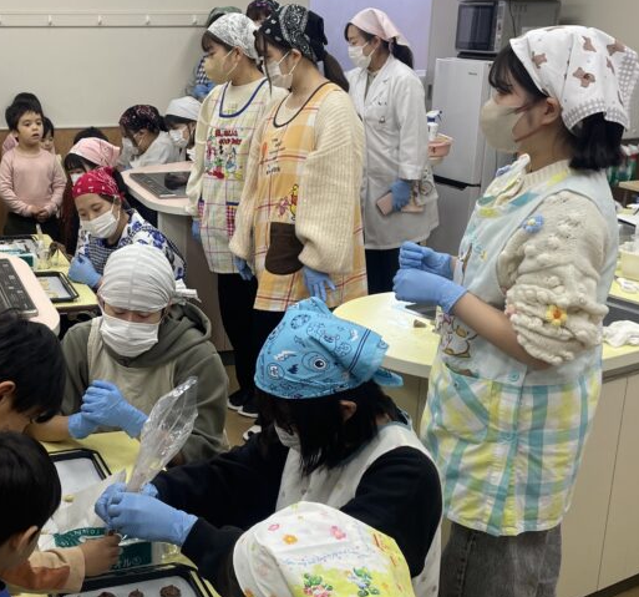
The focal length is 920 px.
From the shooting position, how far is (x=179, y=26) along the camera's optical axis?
5.88 m

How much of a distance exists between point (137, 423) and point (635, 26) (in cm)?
437

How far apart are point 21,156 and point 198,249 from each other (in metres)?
1.28

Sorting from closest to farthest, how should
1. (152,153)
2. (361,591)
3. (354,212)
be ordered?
(361,591)
(354,212)
(152,153)

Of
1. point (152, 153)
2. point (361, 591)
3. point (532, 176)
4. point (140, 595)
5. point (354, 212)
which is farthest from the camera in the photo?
point (152, 153)

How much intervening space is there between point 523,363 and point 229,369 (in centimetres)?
268

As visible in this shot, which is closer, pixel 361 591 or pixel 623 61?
pixel 361 591

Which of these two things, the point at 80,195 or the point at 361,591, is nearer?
the point at 361,591

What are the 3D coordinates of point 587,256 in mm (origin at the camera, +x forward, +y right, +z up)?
(1602, 457, 72)

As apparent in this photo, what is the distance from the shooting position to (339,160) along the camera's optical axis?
271cm

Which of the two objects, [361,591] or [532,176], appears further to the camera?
[532,176]

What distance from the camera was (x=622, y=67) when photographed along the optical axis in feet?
5.39

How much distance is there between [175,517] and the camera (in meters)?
1.38

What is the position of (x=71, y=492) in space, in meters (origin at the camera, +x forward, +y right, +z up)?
(1.70, -0.46, -0.36)

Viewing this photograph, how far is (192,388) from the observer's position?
166 cm

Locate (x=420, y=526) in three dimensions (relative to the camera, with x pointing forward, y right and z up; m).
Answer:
(1.41, 0.15, -0.35)

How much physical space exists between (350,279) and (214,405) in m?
0.93

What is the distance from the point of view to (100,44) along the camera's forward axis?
5733 millimetres

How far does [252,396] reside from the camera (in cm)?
371

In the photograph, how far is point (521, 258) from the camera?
1659mm

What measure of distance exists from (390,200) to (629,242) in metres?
1.05

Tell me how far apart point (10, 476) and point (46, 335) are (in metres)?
0.43

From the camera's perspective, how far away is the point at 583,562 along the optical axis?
2452mm
